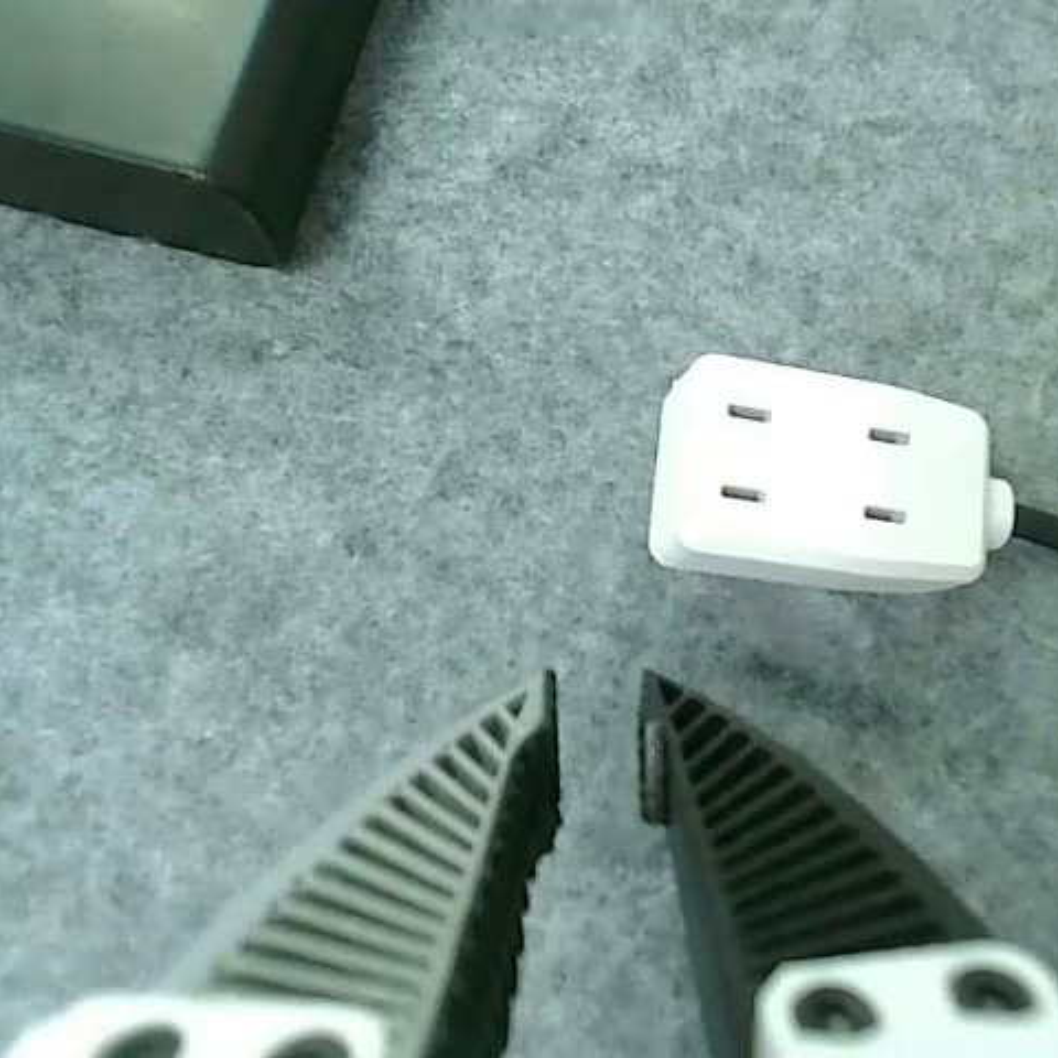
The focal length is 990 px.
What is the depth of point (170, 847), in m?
0.149
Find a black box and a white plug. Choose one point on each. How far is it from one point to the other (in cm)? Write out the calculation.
Black box: pixel (159, 120), depth ≈ 14.9 cm
White plug: pixel (814, 479), depth ≈ 14.4 cm
Offset in the image plane ≈ 11.1 cm
Depth offset = 14.9 - 14.4 = 0.5 cm
Total distance = sqrt(offset in the image plane^2 + depth offset^2) = sqrt(11.1^2 + 0.5^2) = 11.1 cm
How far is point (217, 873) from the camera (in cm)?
14.8
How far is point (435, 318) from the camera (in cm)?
17.0
